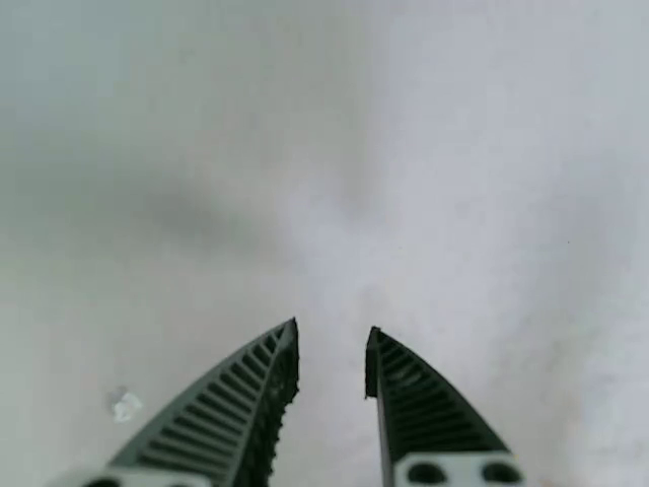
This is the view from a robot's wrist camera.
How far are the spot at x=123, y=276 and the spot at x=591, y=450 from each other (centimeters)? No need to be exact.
21 centimetres
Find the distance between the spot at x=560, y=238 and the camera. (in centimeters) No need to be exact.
18 centimetres
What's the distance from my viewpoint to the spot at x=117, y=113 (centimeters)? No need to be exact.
16 centimetres
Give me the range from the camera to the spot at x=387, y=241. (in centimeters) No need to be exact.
17 centimetres
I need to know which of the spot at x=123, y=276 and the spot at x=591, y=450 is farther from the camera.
The spot at x=591, y=450
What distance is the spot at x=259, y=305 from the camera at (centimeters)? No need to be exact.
17 centimetres
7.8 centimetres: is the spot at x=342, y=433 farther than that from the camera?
Yes
